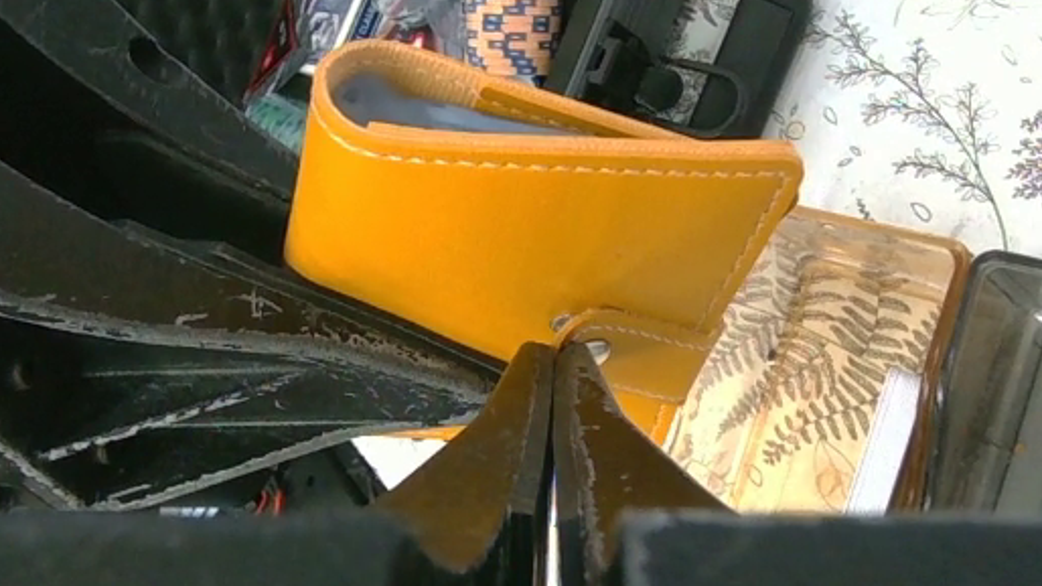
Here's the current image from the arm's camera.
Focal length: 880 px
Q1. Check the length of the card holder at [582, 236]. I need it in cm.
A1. approx. 6.8 cm

